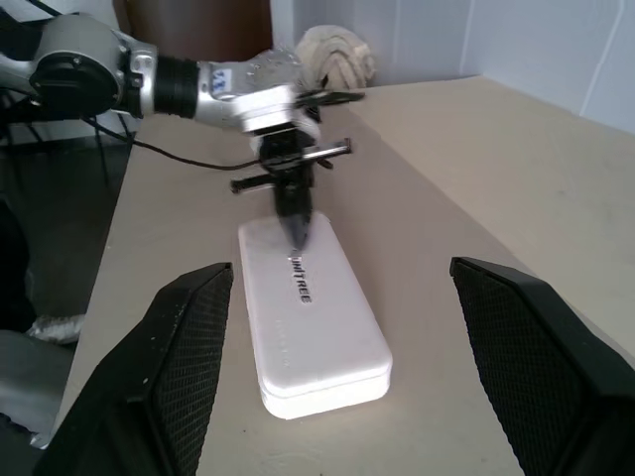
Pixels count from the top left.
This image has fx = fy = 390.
Q: depth of the point at [214, 326]
[centimetres]
A: 8.7 cm
Q: Is the point at [96, 38] nearer the camera than the point at [483, 369] is?
A: no
Q: From where the camera sits, does the point at [610, 66] lie nearer than the point at [259, 257]?
A: no
